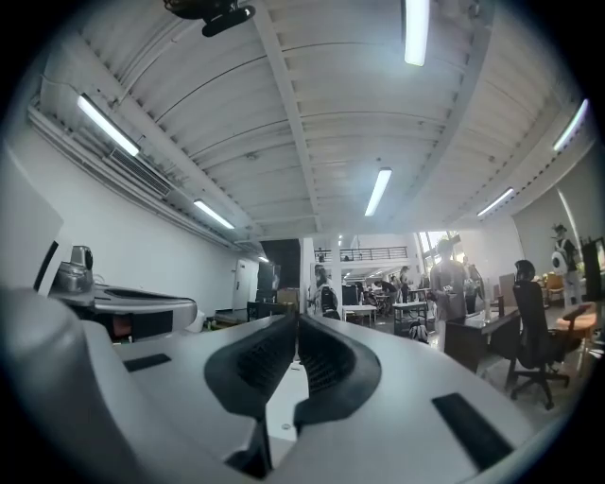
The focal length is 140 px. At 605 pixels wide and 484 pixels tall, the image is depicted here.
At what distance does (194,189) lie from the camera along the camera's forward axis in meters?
2.317

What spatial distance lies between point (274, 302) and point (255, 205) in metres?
2.465

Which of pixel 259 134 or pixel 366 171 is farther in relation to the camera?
pixel 366 171

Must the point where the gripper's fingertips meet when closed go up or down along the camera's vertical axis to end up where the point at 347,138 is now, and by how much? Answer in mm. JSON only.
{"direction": "up", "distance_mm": 1390}

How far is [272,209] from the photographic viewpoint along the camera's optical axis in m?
3.114

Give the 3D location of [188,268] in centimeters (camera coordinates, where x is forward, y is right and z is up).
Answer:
(318.3, -300.0, -68.8)

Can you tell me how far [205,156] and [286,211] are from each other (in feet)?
6.370

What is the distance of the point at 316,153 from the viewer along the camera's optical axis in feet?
5.887

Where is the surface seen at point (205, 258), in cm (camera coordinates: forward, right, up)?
(381.2, -288.3, -46.5)

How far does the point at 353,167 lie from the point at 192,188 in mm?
2941

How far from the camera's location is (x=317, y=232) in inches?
153.05

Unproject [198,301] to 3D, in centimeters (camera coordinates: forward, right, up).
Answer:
(336.6, -293.5, -164.8)

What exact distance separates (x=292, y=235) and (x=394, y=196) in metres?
2.698

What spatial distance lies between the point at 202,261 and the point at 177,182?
2.401 meters

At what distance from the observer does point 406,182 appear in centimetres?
213.4

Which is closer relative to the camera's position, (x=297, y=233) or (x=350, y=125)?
(x=350, y=125)

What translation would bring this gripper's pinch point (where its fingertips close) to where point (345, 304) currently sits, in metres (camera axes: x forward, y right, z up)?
(3.263, 1.124, -1.517)

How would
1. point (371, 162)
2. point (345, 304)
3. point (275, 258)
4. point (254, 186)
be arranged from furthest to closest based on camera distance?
point (275, 258) > point (345, 304) > point (254, 186) > point (371, 162)

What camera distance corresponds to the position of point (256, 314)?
132.02 inches

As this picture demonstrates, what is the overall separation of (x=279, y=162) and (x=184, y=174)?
1704 millimetres

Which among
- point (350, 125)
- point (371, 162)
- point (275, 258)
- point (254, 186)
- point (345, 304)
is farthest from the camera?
point (275, 258)

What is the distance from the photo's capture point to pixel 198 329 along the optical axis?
2648 millimetres

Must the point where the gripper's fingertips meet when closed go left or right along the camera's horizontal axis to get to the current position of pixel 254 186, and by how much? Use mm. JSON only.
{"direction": "left", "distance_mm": 840}

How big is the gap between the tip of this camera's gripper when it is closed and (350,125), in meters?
2.002

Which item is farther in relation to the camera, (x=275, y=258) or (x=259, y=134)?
(x=275, y=258)

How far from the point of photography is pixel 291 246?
465.3 cm

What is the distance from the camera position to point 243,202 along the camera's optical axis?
2873mm
